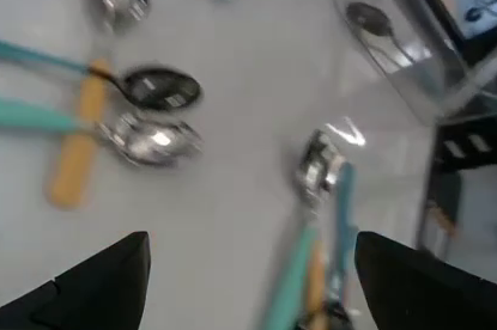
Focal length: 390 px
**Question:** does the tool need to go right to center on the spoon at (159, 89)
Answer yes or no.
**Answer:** no

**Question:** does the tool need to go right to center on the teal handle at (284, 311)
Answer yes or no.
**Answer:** yes

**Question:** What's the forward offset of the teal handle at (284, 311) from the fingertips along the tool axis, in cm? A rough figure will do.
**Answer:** Something like 16 centimeters.

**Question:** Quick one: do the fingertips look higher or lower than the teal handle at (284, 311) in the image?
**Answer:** In the image, the fingertips appear higher than the teal handle at (284, 311).

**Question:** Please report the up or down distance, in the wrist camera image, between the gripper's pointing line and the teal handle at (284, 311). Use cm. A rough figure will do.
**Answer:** Estimate: 15 centimeters down.

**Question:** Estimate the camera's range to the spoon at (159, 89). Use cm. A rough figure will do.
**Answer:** The camera is 25 centimeters from the spoon at (159, 89).

